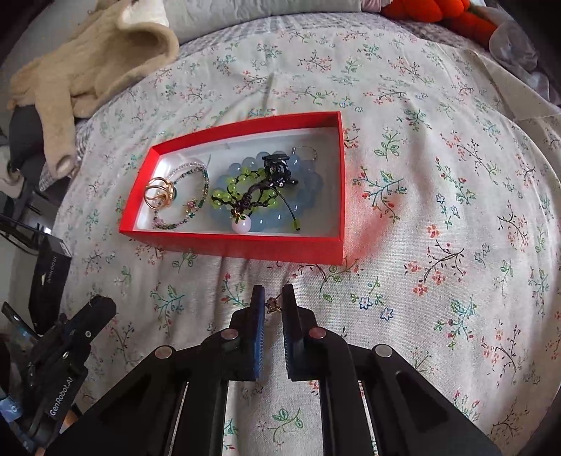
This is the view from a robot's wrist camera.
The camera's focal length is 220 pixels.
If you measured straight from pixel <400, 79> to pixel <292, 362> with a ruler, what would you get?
37.3 cm
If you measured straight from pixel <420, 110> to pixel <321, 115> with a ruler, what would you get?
15.2 cm
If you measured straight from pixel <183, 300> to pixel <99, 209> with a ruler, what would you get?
22.7 cm
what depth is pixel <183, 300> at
17.3 cm
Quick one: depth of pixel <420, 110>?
17.0 cm
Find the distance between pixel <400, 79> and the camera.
22.1 cm
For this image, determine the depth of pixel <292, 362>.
6.5 cm
